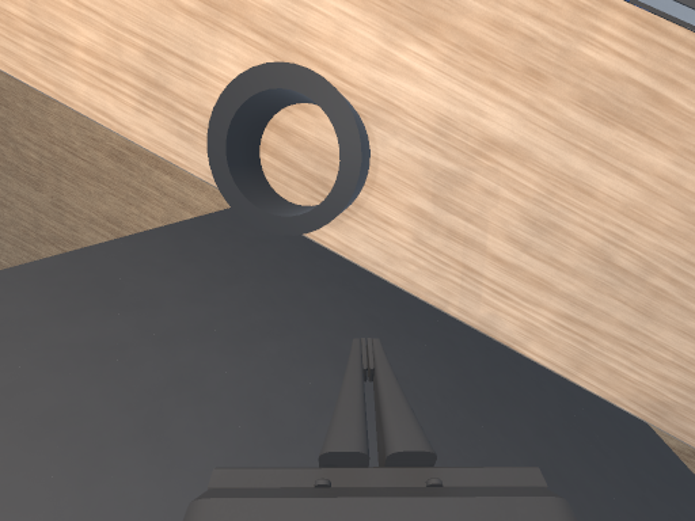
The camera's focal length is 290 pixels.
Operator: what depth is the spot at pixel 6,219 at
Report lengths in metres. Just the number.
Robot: 1.396
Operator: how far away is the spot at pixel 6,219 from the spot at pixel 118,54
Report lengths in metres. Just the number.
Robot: 1.865
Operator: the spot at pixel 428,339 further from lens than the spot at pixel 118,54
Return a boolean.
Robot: true
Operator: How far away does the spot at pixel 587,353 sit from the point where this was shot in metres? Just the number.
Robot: 0.238
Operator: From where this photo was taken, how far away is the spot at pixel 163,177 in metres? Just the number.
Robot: 1.173
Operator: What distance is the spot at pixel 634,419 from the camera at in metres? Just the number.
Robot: 1.034
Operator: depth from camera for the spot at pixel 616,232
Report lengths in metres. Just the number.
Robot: 0.206
